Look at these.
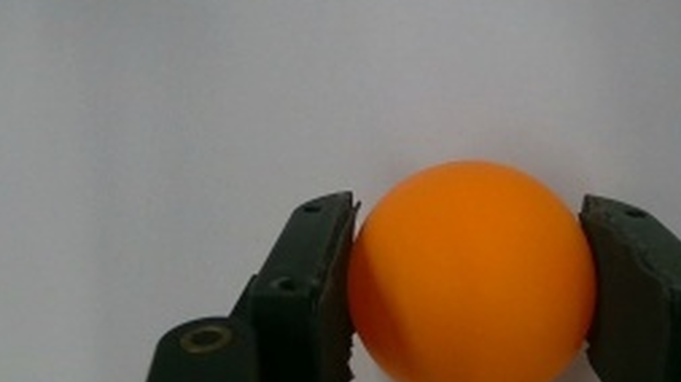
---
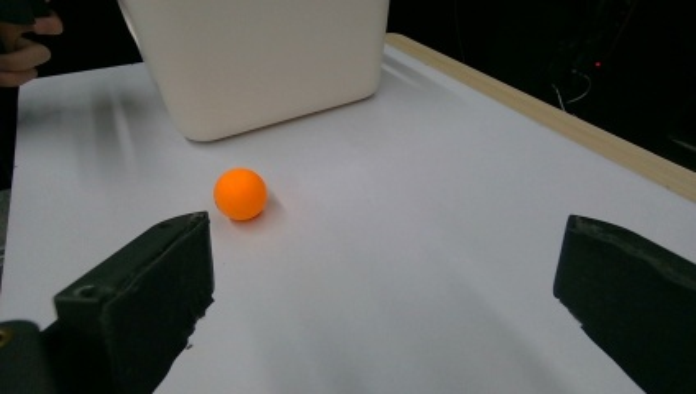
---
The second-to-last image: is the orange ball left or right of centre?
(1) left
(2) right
(2) right
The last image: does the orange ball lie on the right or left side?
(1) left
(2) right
(1) left
